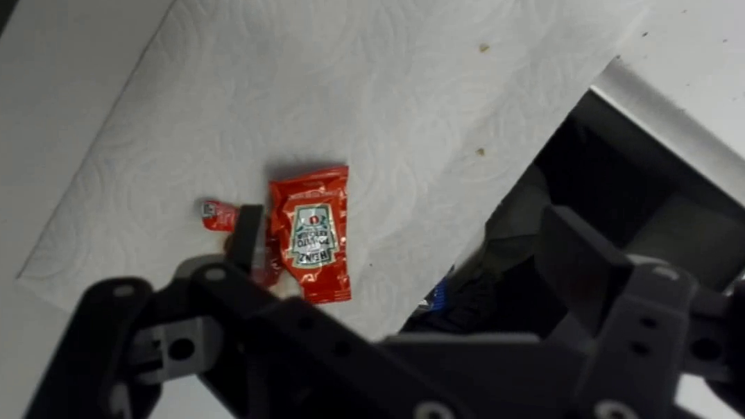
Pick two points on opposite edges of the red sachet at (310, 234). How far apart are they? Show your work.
Actual size ≈ 3.5 cm
Edge pixels: (275, 235), (345, 234)
Apparent size = √((345 − 275)² + (235 − 234)²) = 70 px
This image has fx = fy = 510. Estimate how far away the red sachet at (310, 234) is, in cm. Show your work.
Depth = focal length × actual size / apparent size = 510 × 3.5 / 70 = 25.5 cm
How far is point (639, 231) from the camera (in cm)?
34.2
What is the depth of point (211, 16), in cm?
22.5
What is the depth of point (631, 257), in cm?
33.4
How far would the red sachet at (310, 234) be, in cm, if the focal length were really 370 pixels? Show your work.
Depth = focal length × actual size / apparent size = 370 × 3.5 / 70 = 18.5 cm
